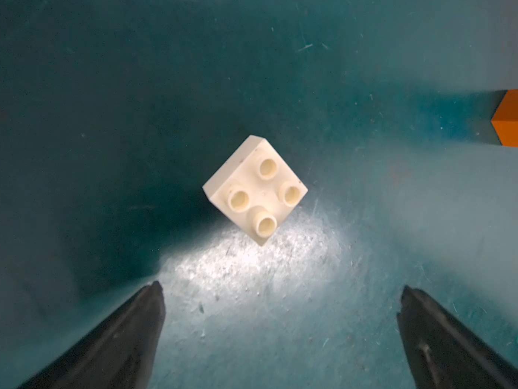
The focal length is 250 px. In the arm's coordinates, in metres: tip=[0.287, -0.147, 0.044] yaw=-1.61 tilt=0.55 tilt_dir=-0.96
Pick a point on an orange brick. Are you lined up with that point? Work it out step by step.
Orange brick: at (510, 114)
Spot straight below the gripper: (253, 260)
Gap right in the image ≈ 0.199 m
Gap up in the image ≈ 0.069 m
Image right, in the arm's axes = (cos(yaw), sin(yaw)) = (cos(-1.61), sin(-1.61)) = (-0.039, -0.999)
Image up, in the arm's axes = (-sin(yaw), cos(yaw)) = (0.999, -0.039)
Move = gap right · image right + gap up · image up = 0.199 · (-0.039, -0.999) + 0.069 · (0.999, -0.039) = (0.061, -0.201) m
Goal = tip + move = (0.287, -0.147) + (0.061, -0.201) = (0.348, -0.348) m
Distance to move = √(0.061² + (-0.201)²) = 0.210 m
Lined up (within 0.02 m)? 0.210 ≥ 0.02, so no
